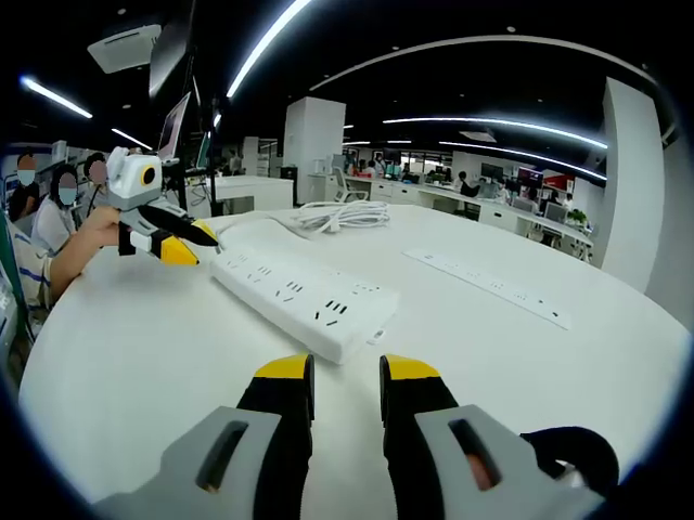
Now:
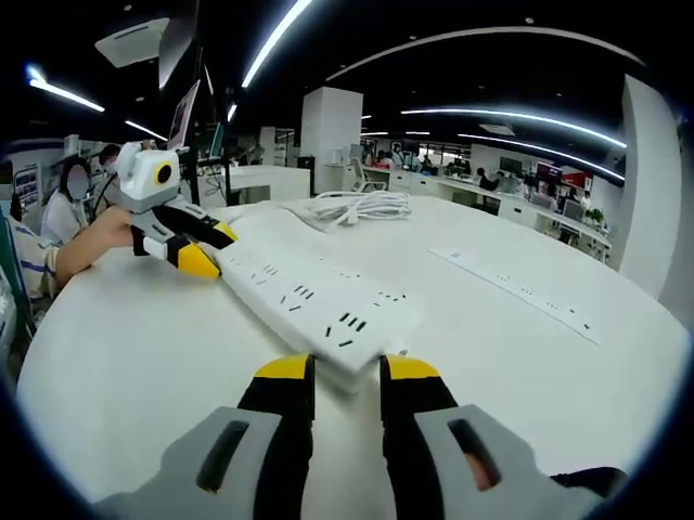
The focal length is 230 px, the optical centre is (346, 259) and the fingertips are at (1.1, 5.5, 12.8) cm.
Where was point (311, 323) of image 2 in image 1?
[302, 310]
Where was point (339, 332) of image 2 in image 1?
[326, 315]
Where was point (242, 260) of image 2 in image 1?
[237, 263]
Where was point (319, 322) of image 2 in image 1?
[309, 308]
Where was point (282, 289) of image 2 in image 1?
[276, 285]
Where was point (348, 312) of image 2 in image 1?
[332, 300]
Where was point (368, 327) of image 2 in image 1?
[349, 310]
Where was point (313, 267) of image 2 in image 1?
[301, 267]
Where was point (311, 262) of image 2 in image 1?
[299, 263]
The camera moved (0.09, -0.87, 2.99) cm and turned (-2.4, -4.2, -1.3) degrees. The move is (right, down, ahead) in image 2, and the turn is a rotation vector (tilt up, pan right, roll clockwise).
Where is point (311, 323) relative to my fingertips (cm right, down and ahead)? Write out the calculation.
Same point in image 1: (302, 310)
Lens distortion: small
With the camera's turn undone = (302, 310) rotated by (2.4, 4.2, 1.3) degrees = (319, 299)
Disparity in y = 299 − 323 = -24 px
Pixels from centre = 299 − 259 = 40 px
Depth = (focal length × move down − pixels from centre × move ahead) ÷ disparity = (230 × (-0.87) − 40 × 2.99) ÷ (-24) = (-200.1 − 119.6) ÷ (-24) = -319.7 ÷ (-24) = 13.3 cm
Right of the camera ≈ -2.1 cm
Down from the camera ≈ 3.9 cm
From the fingertips = (right, down, depth) − fingertips = (-2.1, 3.9, 13.3) − (1.1, 5.5, 12.8) = (-3.2, -1.6, 0.5) cm
Is that point where the fingertips would close? maybe
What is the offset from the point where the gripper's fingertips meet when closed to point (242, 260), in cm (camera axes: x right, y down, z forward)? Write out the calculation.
Same point in image 1: (237, 263)
Lens distortion: too large to triangulate
Depth ≈ 21.1 cm
Right of the camera ≈ -10.3 cm
Down from the camera ≈ 0.1 cm
From the fingertips = (right, down, depth) − fingertips = (-10.3, 0.1, 21.1) − (1.1, 5.5, 12.8) = (-11.4, -5.4, 8.3) cm
Is that point where the fingertips would close? no
